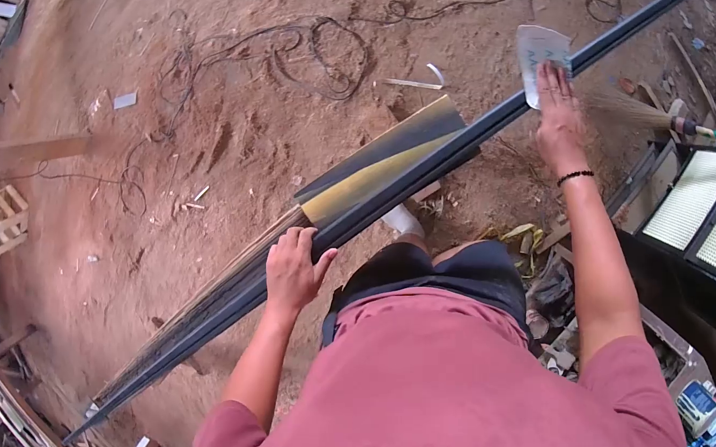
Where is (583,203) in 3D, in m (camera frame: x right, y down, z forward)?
(0.333, -0.032, 0.405)

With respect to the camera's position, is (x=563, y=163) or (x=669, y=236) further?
(x=669, y=236)

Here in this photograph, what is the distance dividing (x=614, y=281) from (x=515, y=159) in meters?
1.072

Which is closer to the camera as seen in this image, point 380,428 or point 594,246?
point 380,428

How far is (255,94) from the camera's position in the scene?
1262mm

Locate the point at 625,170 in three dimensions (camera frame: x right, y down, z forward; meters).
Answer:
(1.323, -0.279, 1.222)

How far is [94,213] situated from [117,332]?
0.803m

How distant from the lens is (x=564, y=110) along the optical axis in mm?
435

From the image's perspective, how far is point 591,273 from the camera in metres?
0.368

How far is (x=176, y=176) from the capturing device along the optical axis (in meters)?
1.378

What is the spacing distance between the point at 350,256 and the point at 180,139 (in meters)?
0.960

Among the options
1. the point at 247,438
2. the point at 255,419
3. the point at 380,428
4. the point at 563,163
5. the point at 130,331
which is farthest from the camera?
the point at 130,331

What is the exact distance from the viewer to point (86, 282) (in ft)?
5.271

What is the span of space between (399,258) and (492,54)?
1.006 metres

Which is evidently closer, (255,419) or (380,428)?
(380,428)

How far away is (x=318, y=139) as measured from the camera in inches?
52.25

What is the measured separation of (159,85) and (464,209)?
59.56 inches

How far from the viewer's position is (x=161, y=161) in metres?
1.357

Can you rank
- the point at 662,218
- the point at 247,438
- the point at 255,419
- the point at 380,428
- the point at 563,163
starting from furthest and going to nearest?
the point at 662,218 → the point at 563,163 → the point at 255,419 → the point at 247,438 → the point at 380,428

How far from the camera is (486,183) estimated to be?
132.4 cm

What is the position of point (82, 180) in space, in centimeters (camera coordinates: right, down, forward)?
(-159.6, -26.3, 139.7)

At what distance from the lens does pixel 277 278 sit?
1.834 ft

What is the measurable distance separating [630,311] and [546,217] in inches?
44.59
